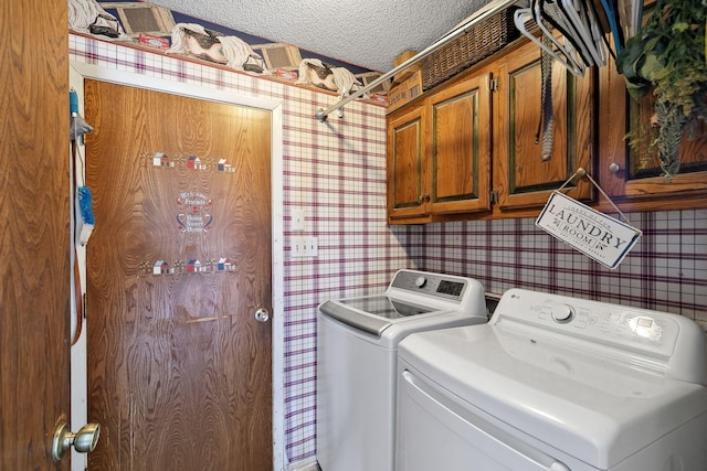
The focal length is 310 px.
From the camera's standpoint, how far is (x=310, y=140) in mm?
1838

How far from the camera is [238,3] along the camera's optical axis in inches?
56.3

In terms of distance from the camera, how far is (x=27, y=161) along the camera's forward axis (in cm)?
54

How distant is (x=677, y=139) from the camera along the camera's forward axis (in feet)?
2.54

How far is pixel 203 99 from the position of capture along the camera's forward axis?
5.08 ft

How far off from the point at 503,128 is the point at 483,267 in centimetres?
86

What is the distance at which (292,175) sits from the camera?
1.78 metres

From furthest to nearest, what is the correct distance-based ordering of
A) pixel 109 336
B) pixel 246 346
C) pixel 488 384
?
pixel 246 346
pixel 109 336
pixel 488 384

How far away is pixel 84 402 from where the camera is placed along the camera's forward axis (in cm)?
130

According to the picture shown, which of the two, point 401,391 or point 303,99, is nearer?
point 401,391

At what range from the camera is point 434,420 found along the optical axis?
0.92 m

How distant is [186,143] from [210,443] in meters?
1.49

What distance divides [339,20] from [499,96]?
87 centimetres

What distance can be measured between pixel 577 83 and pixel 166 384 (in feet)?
6.86

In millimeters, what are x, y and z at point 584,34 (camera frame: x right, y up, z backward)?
(644, 559, -866)

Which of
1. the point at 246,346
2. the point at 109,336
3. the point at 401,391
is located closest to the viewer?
the point at 401,391

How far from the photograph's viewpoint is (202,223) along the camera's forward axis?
1545 millimetres

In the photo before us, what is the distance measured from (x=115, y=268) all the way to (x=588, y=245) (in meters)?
1.87

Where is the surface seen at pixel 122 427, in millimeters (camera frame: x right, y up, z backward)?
(-1031, -856, -1387)

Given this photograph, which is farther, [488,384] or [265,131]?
[265,131]

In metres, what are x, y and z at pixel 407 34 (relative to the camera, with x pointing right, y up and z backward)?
(0.28, 1.07, -1.65)

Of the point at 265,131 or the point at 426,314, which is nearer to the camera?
the point at 426,314

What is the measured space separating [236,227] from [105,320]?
682 millimetres
